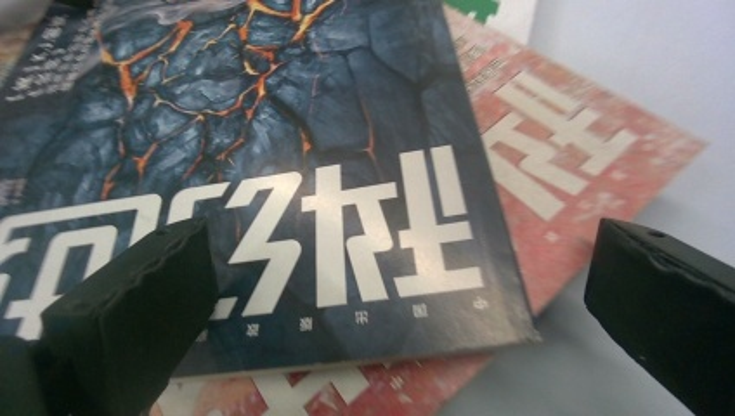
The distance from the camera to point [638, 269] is 7.0 cm.
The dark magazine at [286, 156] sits 11.7 cm from the camera.
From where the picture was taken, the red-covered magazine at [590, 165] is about 10.4 cm away.
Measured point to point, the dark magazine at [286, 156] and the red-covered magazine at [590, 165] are 8.8 cm apart.
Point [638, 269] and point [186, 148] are 13.0 cm apart.
